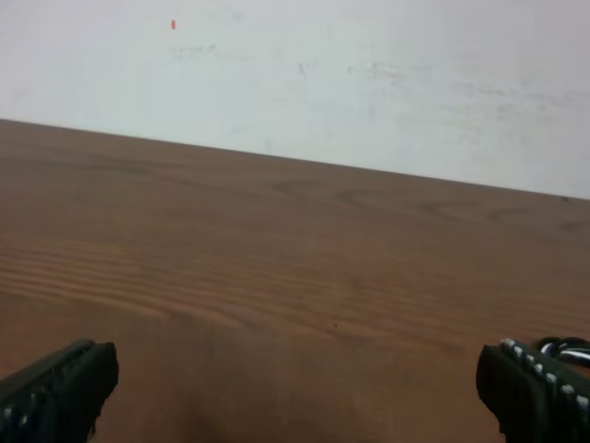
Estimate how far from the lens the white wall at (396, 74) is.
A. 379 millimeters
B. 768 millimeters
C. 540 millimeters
C
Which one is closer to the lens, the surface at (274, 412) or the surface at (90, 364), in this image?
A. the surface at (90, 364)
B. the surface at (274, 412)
A
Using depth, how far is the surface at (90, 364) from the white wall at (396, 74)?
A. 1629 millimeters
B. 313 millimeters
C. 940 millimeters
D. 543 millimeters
D
